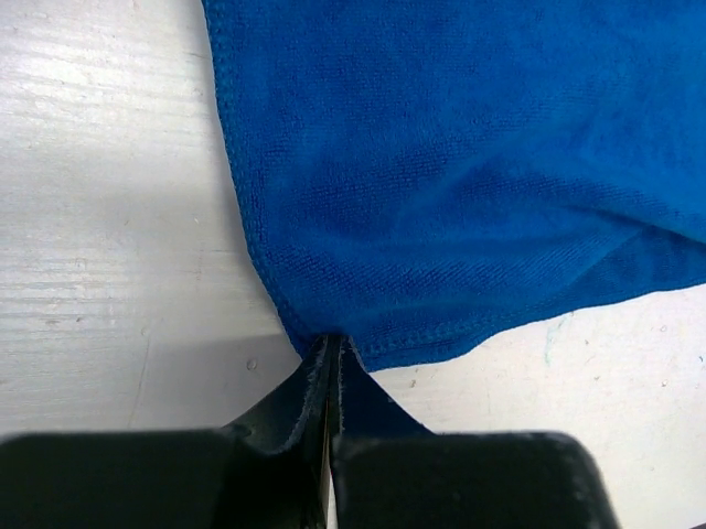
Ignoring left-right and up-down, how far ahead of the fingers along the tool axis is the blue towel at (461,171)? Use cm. 4.4
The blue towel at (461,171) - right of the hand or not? Yep
